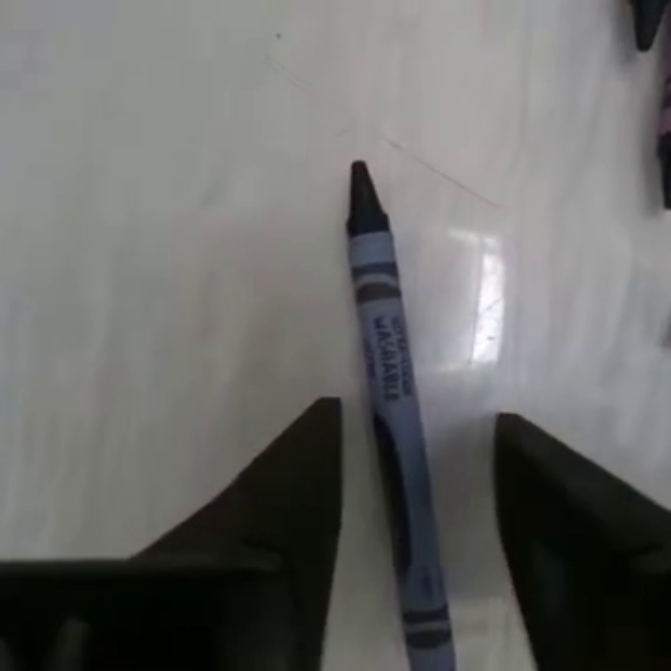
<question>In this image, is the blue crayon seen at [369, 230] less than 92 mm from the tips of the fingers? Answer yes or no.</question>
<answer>Yes</answer>
